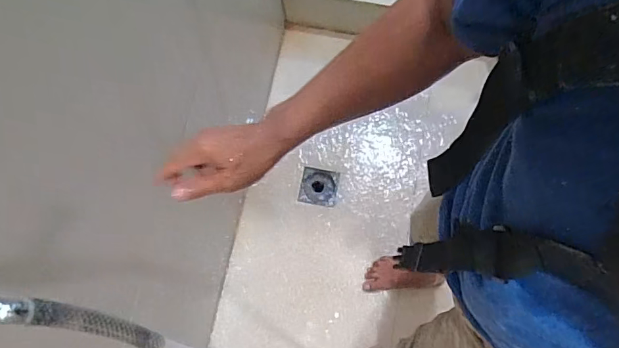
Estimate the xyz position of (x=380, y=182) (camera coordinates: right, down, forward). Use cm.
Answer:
(23.1, 3.0, 143.5)

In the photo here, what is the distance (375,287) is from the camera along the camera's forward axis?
1.326 metres

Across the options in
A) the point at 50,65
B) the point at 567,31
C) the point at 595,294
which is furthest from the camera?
the point at 50,65

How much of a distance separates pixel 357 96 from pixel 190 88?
1.320m

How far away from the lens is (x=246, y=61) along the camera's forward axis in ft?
5.487

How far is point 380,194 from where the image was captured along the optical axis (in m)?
1.429

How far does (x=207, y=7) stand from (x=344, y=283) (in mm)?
971

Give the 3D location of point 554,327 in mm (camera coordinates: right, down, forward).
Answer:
(195, 122, 347)

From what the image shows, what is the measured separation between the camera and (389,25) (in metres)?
0.458

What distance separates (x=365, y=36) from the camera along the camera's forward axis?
18.46 inches

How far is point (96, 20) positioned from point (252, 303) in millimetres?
993

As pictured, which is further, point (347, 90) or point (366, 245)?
point (366, 245)

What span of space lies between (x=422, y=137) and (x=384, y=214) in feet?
0.914

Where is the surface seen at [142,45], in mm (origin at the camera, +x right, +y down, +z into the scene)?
(-555, -426, 1512)

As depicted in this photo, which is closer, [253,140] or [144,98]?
[253,140]

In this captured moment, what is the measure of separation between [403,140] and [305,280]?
21.30 inches

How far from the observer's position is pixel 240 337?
4.305 ft

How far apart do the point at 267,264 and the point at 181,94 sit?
0.751 m

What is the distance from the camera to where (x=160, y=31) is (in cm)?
148.2

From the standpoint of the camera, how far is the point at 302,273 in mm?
1359

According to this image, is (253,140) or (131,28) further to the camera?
(131,28)

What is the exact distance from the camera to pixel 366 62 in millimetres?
472

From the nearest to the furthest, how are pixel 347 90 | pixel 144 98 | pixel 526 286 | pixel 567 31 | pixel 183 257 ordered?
pixel 567 31 < pixel 526 286 < pixel 347 90 < pixel 183 257 < pixel 144 98
